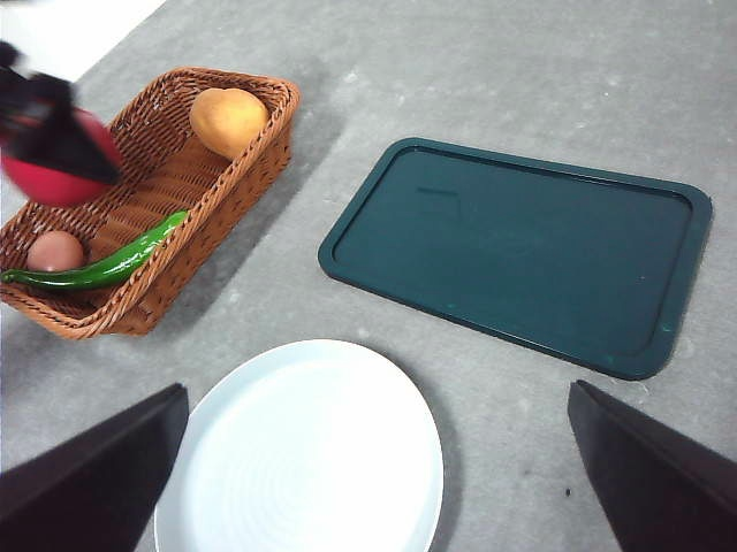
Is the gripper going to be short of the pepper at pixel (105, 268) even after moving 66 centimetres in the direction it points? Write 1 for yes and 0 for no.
0

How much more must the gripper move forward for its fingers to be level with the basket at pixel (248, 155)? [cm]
34.3 centimetres

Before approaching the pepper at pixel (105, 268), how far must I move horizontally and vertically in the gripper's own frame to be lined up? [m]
Left by 0.230 metres / down by 0.083 metres

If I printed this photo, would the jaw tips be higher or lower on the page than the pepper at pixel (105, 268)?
Lower

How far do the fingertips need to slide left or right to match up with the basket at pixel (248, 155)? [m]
Left by 0.110 metres

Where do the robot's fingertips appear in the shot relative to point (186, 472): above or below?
Above

